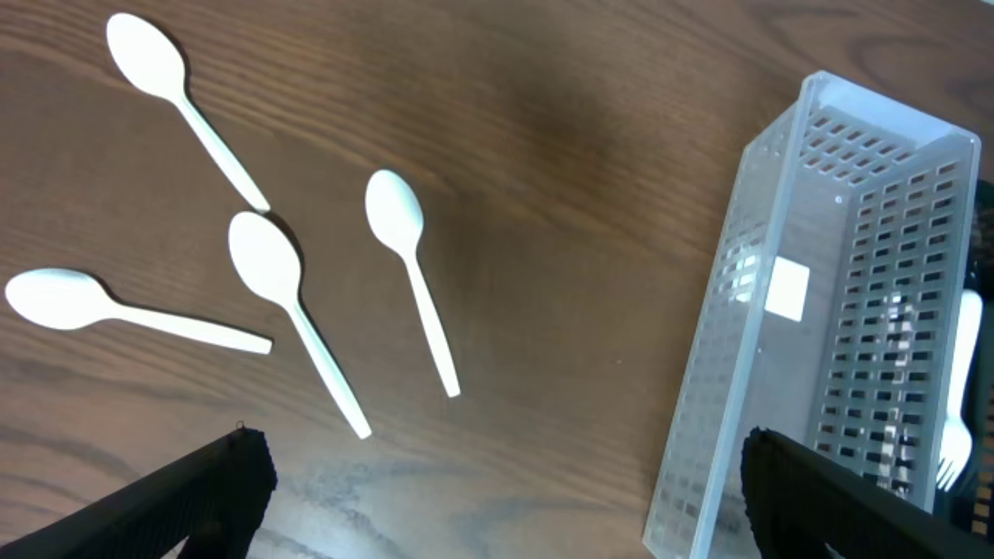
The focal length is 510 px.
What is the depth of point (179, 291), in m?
0.33
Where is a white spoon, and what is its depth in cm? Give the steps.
Pixel: (395, 216)
Endpoints: (377, 173), (454, 365)
Apparent size = sqrt((454 - 377)**2 + (365 - 173)**2) = 207 px
Actual size ~ 14.8 cm
Depth = focal length * actual size / apparent size = 510 * 14.8 / 207 = 36.5 cm
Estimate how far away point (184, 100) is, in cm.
35.4
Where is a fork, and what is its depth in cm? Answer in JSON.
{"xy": [957, 441], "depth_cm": 37.2}
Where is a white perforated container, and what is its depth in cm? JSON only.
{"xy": [823, 370], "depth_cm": 37.8}
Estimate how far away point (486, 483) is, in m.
0.34
